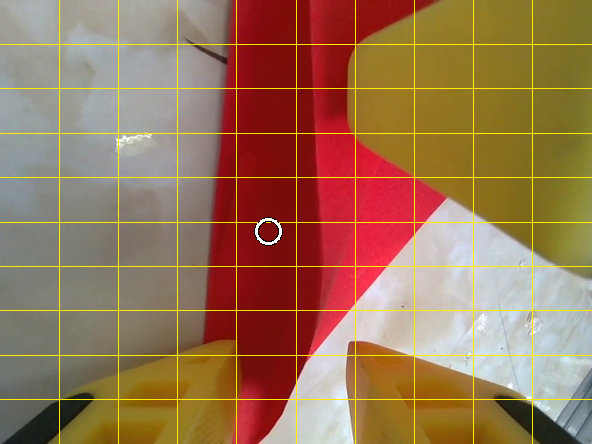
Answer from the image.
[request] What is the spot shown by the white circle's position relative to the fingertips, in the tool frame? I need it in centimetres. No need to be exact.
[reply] Relative to the jaws and in their own frame, the spot shown by the white circle is 1 cm to the left, 3 cm up and 1 cm forward.
